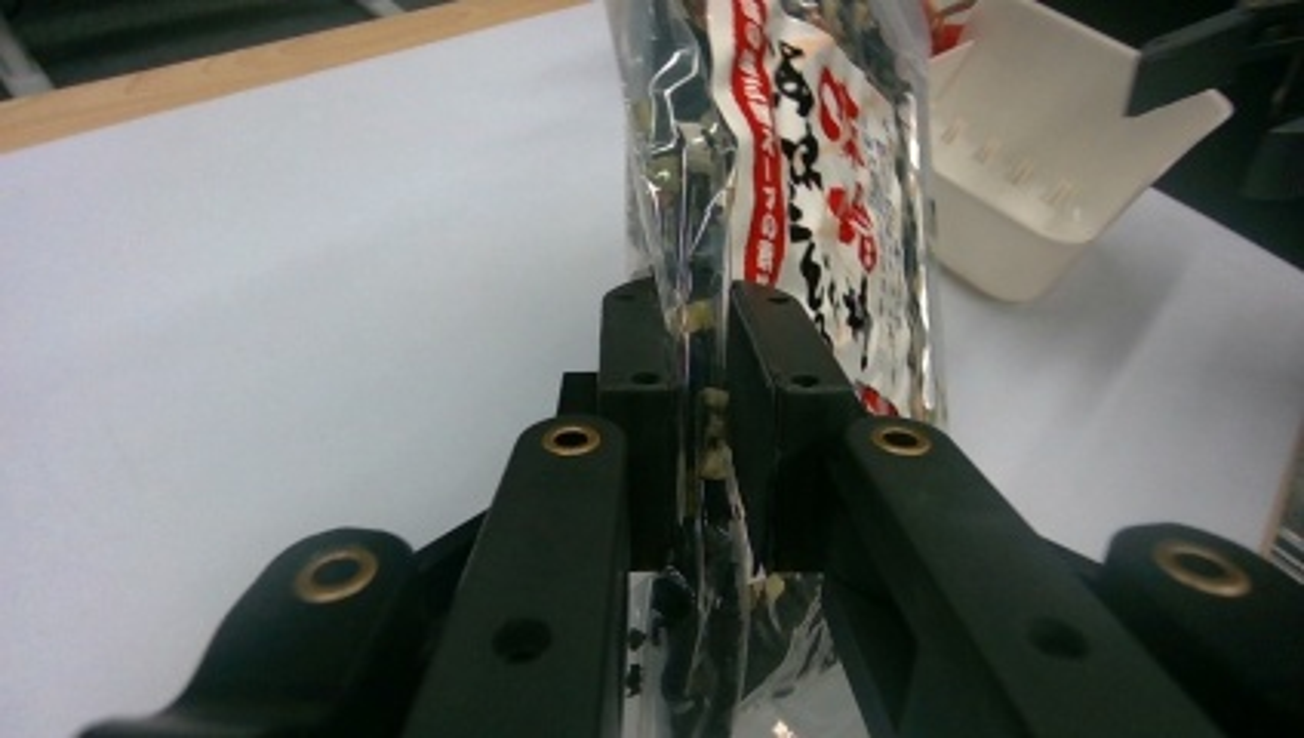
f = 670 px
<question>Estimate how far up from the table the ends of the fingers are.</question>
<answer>14.1 cm.</answer>
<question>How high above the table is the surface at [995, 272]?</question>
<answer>2.0 cm.</answer>
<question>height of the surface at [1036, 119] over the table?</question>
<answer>4.2 cm.</answer>
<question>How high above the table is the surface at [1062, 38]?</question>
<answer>8.6 cm.</answer>
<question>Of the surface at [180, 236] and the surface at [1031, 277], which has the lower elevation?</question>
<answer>The surface at [180, 236].</answer>
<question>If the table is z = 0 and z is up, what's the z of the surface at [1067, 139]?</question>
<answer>4.0 cm.</answer>
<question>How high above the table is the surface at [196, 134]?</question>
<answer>0.0 cm.</answer>
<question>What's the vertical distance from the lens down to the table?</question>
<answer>22.0 cm.</answer>
